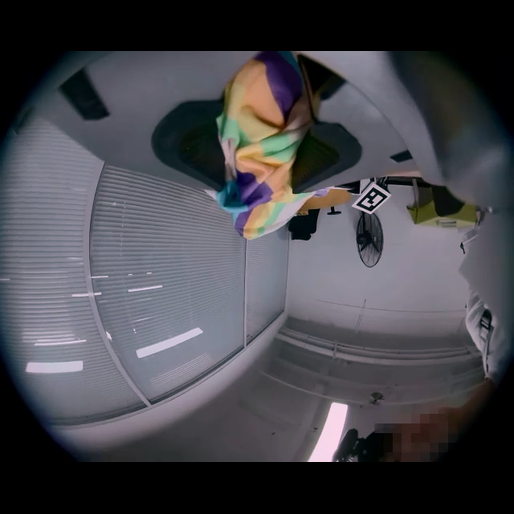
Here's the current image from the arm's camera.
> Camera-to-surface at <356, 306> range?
The depth is 1.51 metres.
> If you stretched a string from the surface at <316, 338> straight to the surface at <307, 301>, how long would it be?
About 0.63 metres apart.
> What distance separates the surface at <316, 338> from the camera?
I'd estimate 1.57 metres.
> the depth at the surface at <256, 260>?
1.29 metres from the camera.
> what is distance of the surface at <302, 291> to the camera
The depth is 1.98 metres.
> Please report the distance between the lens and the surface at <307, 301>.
About 1.94 metres from the camera.
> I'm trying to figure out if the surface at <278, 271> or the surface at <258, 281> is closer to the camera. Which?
That's the surface at <258, 281>.
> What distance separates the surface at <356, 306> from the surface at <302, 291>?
About 0.93 metres apart.
